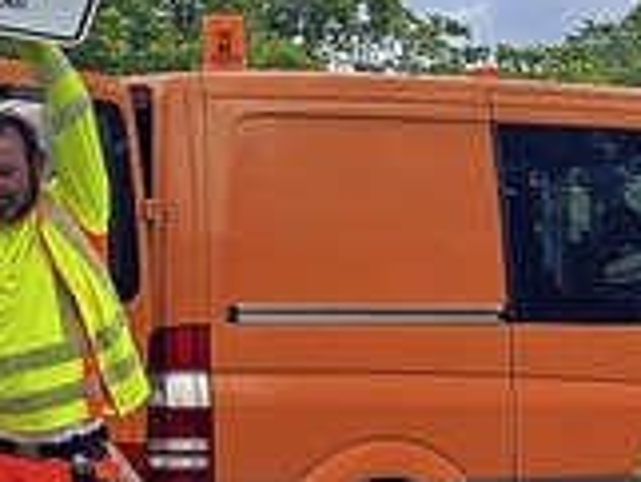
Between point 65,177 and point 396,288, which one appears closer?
point 65,177

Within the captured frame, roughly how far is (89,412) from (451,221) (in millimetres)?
2511

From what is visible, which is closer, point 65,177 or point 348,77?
point 65,177

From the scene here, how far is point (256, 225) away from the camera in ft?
25.3

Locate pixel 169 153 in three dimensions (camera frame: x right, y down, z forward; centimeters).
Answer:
(-48, -28, 764)

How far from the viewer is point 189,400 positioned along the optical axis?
297 inches

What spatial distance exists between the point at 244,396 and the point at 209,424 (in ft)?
0.54

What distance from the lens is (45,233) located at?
585cm

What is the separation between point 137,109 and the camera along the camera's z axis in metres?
7.72

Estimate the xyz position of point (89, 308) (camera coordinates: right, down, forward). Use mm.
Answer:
(-561, 166, 5883)

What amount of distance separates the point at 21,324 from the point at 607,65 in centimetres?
3149

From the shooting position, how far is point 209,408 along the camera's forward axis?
24.8ft

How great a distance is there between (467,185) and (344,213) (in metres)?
0.51

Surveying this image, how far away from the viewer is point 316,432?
7.80m

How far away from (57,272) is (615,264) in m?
3.20

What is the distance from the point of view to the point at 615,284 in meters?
8.59

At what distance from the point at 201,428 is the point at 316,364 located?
481 millimetres

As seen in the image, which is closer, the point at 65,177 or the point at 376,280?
the point at 65,177

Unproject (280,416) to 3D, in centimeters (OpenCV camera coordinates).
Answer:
(-13, 56, 773)

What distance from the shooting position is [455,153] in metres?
8.18

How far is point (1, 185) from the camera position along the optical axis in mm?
5742
